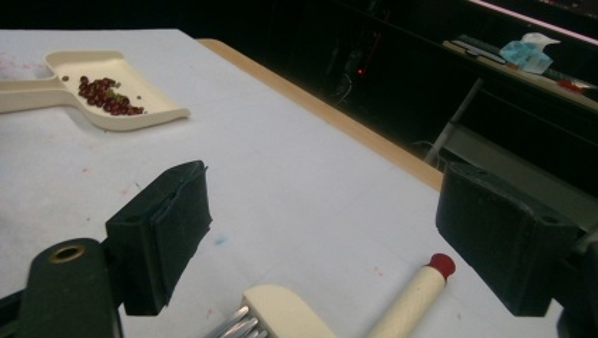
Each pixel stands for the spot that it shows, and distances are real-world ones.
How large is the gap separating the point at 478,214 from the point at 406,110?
6.017 ft

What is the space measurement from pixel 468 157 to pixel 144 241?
1745mm

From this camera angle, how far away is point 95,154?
0.945 ft

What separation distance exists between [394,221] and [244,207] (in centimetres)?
16.0

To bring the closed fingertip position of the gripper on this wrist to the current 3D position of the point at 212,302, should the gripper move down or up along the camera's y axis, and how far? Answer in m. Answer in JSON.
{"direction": "down", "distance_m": 0.085}

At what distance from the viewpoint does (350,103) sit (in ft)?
6.711

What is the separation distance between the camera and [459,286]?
0.280 m

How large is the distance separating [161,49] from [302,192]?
0.382m

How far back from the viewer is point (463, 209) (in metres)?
0.086

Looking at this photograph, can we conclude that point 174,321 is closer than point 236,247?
Yes

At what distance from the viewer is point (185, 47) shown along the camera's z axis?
0.556 meters

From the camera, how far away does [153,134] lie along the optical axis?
0.335 meters

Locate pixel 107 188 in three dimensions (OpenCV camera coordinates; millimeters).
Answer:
(-163, 17, 261)

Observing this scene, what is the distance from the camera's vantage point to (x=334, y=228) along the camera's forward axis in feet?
0.970

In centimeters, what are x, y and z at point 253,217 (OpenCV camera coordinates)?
(-4.1, 4.5, 27.9)

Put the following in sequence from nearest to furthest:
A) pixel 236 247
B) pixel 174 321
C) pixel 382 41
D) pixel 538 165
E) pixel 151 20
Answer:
pixel 174 321, pixel 236 247, pixel 151 20, pixel 538 165, pixel 382 41

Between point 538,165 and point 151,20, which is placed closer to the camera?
point 151,20

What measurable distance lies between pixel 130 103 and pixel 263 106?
0.176 m

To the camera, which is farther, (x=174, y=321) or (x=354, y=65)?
(x=354, y=65)

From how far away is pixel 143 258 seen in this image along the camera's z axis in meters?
0.064

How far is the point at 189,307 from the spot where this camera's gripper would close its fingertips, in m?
0.148

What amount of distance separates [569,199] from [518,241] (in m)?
1.720

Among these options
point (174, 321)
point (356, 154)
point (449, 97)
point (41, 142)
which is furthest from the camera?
point (449, 97)

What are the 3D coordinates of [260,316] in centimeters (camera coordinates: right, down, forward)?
(-2.3, 9.1, 18.7)

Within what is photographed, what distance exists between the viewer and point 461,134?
1.538 metres

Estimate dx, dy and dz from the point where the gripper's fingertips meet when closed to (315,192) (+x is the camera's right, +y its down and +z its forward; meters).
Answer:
(0.009, 0.019, 0.220)

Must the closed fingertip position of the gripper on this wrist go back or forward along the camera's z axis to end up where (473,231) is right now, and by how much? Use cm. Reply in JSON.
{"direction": "back", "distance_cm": 2.9}
